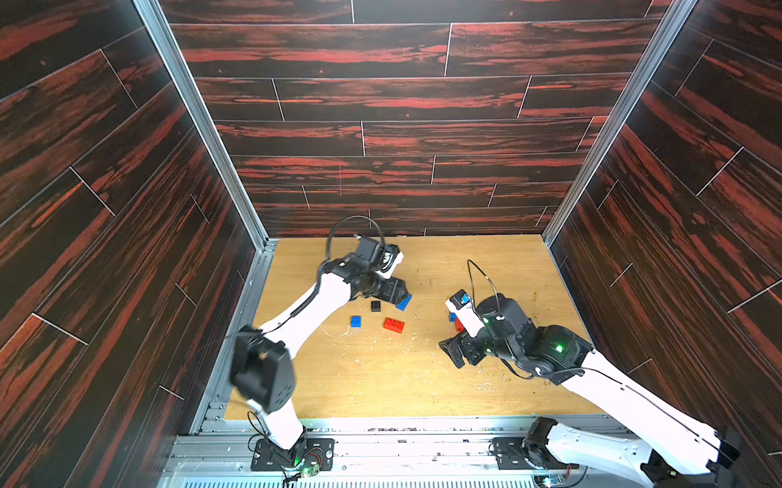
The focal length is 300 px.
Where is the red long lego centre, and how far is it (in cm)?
(390, 324), 96.7 cm
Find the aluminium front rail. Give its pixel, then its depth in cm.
(371, 452), 76.6 cm
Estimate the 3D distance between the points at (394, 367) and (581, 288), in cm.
71.2
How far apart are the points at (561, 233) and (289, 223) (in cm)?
107.5
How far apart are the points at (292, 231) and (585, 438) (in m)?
1.13
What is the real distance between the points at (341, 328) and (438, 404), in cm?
37.7
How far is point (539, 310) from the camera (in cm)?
102.0
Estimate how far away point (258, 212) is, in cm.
116.0
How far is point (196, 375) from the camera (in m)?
0.86
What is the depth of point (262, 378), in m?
0.46
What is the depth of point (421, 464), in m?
0.74
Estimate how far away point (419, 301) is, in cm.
104.5
